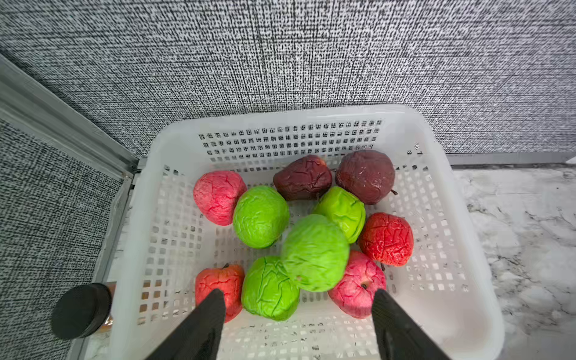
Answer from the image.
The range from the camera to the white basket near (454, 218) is 212 millimetres.
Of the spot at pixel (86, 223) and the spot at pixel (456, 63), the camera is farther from the spot at pixel (86, 223).
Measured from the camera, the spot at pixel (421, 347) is 60 millimetres away.
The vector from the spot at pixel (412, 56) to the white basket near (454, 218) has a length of 174 millimetres.
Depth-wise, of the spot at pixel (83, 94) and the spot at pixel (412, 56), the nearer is the spot at pixel (412, 56).
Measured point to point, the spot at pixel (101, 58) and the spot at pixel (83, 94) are 79 millimetres apart.
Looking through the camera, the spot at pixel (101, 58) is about 236 millimetres away.
